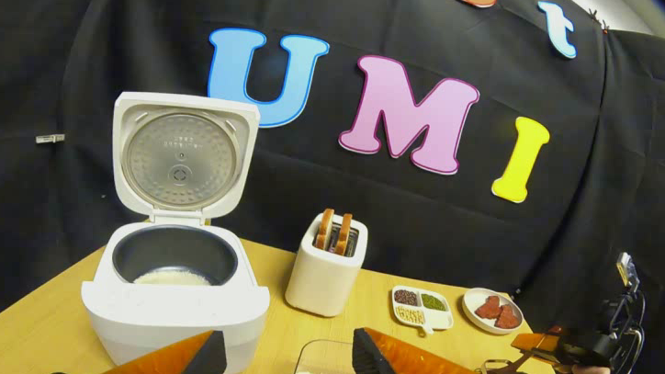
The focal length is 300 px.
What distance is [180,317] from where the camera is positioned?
239 mm

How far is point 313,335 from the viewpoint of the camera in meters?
0.487

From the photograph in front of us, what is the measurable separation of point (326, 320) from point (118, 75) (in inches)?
38.13

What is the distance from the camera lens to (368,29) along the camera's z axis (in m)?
0.691

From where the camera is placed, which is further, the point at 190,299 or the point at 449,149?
the point at 449,149

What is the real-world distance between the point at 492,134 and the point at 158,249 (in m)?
0.904

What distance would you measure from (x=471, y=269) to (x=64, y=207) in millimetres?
1417

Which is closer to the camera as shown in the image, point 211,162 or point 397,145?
point 211,162

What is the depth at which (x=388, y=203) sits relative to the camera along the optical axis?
82.4 centimetres

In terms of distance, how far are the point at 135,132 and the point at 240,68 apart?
0.432 meters

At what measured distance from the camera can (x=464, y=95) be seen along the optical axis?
2.420 ft

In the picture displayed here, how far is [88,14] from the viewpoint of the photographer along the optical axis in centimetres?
54.0

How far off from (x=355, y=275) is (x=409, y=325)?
0.704 feet

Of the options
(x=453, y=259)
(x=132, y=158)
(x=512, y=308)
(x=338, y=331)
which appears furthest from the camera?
(x=453, y=259)

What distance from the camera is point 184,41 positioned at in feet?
2.218

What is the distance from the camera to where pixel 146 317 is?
0.222 meters

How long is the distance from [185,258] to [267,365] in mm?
263

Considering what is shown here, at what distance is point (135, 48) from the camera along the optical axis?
2.118 ft

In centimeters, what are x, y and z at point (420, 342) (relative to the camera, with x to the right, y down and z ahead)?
(20.1, 36.5, 52.4)

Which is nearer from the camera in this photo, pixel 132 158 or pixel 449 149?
pixel 132 158

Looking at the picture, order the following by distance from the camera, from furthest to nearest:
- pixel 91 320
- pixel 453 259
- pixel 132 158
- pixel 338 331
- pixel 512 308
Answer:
pixel 453 259 > pixel 512 308 > pixel 338 331 > pixel 132 158 > pixel 91 320

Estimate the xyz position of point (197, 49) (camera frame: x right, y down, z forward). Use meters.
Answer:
(-0.365, -0.456, 0.687)

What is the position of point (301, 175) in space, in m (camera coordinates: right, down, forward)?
(-0.083, -0.037, 0.795)
